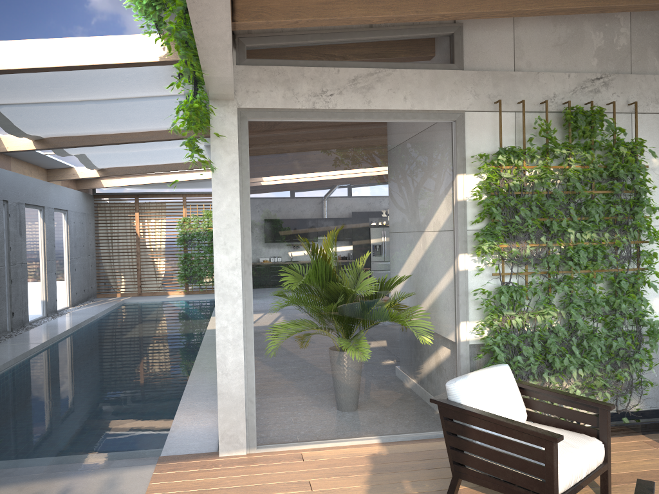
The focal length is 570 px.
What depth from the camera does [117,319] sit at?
12741 millimetres

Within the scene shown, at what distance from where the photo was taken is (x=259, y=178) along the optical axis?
4.42 metres

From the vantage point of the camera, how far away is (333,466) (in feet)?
13.5

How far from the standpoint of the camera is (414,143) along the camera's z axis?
4.60 m

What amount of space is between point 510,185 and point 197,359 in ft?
17.0

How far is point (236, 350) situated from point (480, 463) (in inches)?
77.1

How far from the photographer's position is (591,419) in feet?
11.7

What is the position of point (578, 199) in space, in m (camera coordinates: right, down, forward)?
(2.02, -0.39, 4.64)

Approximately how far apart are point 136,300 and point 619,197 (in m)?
14.2

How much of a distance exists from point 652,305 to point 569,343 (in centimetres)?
77

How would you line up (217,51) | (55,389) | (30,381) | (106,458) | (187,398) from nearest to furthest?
(217,51) → (106,458) → (187,398) → (55,389) → (30,381)

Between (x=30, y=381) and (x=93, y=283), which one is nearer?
(x=30, y=381)

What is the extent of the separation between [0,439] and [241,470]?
2.53 m

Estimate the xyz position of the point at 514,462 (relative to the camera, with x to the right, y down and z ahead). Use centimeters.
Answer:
(102, 119, 314)

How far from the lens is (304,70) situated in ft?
14.4

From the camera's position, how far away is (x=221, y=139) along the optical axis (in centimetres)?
431

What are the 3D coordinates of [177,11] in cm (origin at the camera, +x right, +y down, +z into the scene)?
(-88, -136, 331)

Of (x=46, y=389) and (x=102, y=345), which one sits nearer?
(x=46, y=389)

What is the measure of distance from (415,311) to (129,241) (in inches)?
579

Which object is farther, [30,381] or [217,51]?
[30,381]

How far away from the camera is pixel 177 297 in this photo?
54.9 feet

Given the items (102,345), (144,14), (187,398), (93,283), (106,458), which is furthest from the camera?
(93,283)

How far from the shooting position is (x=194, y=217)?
56.8 feet
